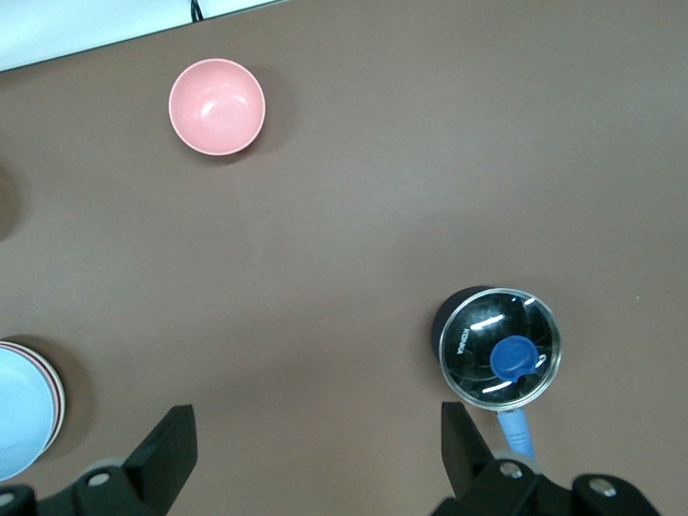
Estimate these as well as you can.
Distance from camera: which is greater, the spot at (579, 490) or the spot at (28, 20)?
Answer:
The spot at (28, 20)
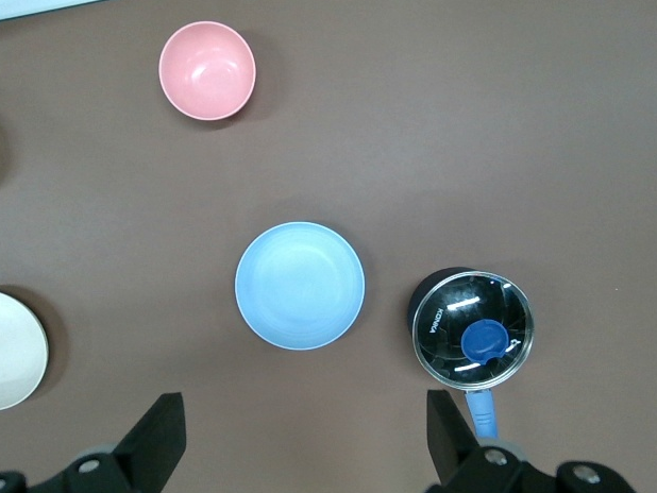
Distance from camera: which is greater, the spot at (468, 336) or the spot at (110, 370)?
Answer:
The spot at (110, 370)
